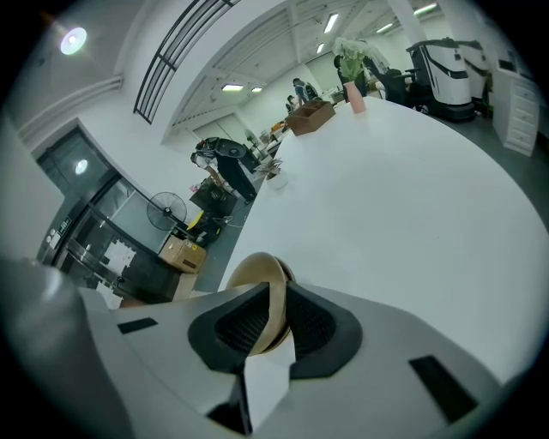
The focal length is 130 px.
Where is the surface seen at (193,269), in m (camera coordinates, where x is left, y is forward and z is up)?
(1.434, 1.980, -0.867)

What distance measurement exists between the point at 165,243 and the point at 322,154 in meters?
3.256

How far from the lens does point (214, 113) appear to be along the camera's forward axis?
385.0cm

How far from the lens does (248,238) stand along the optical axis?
32.4cm

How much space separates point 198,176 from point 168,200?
1.161m

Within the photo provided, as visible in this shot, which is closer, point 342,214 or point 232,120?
point 342,214

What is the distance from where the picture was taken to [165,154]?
242.6 cm

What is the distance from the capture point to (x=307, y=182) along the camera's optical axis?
1.040 ft

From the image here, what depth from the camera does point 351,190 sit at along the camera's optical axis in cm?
21.5

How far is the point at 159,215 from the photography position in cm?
212.7

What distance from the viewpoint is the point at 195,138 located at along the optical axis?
3202 millimetres

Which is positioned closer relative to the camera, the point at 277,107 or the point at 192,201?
the point at 192,201

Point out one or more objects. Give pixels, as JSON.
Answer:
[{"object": "tan bowl", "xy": [256, 273]}]

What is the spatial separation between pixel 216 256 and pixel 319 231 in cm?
211.1

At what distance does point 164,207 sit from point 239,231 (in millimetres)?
1730

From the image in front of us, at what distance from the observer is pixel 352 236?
16.8 centimetres

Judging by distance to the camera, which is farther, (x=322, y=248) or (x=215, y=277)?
(x=215, y=277)

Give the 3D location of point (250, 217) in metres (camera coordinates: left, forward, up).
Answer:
(0.077, 0.391, 0.008)
